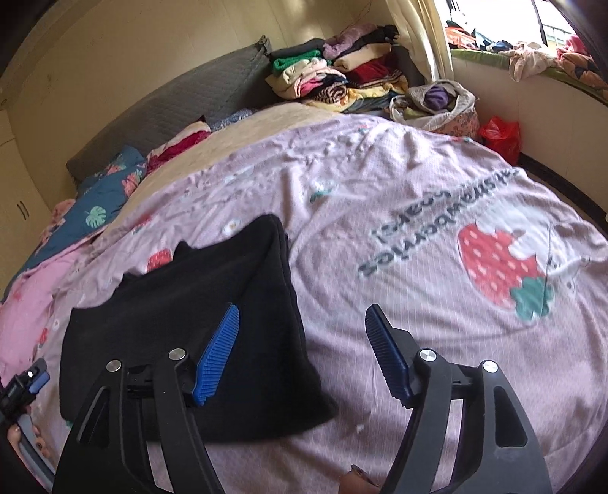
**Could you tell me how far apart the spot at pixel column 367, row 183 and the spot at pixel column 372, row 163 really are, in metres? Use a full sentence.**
The Euclidean distance from the spot at pixel column 367, row 183 to the spot at pixel column 372, row 163 measures 0.057 metres.

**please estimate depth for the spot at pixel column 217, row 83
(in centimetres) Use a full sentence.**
The spot at pixel column 217, row 83 sits 142.5 centimetres from the camera.

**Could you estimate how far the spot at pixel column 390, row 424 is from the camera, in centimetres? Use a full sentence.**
The spot at pixel column 390, row 424 has a depth from the camera of 9.9 centimetres.

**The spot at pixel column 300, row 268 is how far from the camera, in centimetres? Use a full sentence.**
In camera coordinates, the spot at pixel column 300, row 268 has a depth of 22.9 centimetres.

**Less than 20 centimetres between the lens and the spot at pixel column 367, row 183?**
no

